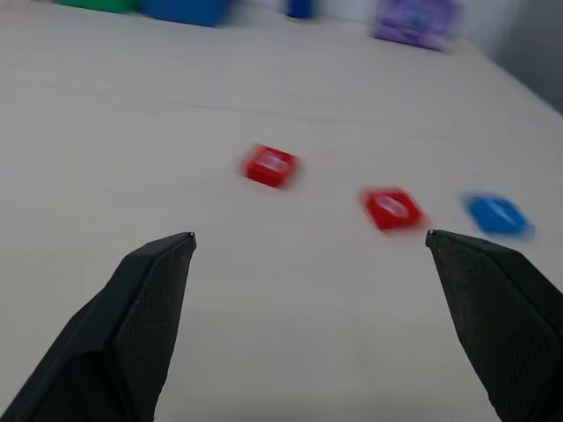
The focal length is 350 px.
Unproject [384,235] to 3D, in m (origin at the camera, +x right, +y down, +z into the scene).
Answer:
(0.074, 0.016, 0.237)

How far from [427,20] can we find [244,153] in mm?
514

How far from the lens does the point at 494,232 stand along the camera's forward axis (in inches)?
9.87

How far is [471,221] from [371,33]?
1.630 feet

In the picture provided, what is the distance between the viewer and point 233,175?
0.263 metres

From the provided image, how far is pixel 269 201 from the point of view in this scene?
246mm

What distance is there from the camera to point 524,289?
0.218ft

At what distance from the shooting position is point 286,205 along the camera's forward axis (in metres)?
0.247

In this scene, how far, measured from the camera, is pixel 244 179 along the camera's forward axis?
261 millimetres

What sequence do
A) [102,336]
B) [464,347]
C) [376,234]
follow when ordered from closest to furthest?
[102,336]
[464,347]
[376,234]

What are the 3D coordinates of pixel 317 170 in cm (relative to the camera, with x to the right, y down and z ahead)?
(3.3, -3.4, 28.5)

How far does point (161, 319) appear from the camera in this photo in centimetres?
7.6

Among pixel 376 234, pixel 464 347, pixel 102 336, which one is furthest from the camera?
pixel 376 234

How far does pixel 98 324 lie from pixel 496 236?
0.888 ft

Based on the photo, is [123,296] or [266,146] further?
[266,146]

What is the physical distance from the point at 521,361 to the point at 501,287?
14 millimetres

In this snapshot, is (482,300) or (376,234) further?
(376,234)

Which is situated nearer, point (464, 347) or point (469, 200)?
point (464, 347)

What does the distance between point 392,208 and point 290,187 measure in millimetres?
75

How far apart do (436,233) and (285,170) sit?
0.168 metres

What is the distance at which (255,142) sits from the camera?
0.988 ft

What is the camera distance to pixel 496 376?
0.239ft

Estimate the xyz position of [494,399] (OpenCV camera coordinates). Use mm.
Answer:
(47, 41, 74)
